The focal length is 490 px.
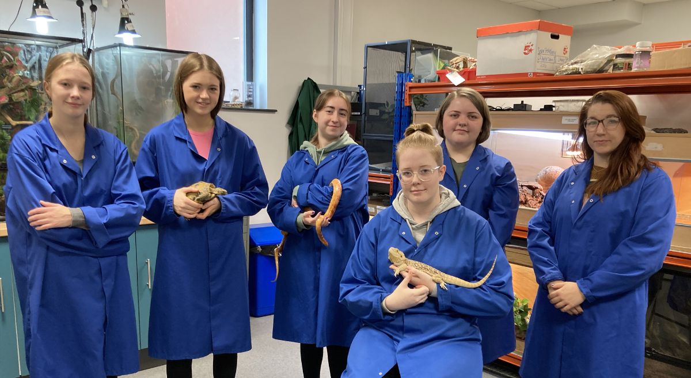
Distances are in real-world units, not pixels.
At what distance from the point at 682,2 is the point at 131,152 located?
785cm

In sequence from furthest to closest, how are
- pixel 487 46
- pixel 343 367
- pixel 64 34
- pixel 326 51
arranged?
pixel 326 51
pixel 64 34
pixel 487 46
pixel 343 367

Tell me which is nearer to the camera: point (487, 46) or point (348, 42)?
point (487, 46)

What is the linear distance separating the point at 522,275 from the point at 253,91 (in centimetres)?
320

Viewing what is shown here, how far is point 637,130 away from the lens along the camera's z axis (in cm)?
189

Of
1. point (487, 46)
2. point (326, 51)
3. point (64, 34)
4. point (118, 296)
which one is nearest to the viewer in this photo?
point (118, 296)

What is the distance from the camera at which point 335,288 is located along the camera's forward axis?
86.7 inches

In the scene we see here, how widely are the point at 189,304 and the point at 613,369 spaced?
1675mm

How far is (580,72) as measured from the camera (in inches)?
104

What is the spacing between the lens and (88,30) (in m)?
3.70

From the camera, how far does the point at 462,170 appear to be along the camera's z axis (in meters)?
2.19

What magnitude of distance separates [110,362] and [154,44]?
9.52ft

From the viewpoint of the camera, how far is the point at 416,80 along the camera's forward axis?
12.2 feet

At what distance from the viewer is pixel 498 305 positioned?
1.62 meters

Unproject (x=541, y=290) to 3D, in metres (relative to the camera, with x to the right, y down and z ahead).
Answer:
(0.82, 0.43, 2.05)

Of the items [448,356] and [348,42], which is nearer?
[448,356]

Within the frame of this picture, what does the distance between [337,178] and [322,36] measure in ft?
11.3

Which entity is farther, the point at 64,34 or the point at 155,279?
the point at 64,34

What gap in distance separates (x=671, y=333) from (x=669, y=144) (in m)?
1.07

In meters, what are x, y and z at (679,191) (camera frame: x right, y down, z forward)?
(1.84, 0.02, 2.70)

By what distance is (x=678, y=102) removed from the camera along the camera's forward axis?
9.35ft

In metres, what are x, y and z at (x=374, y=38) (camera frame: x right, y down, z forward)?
(0.34, -1.80, 5.87)

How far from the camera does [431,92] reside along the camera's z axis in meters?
3.20
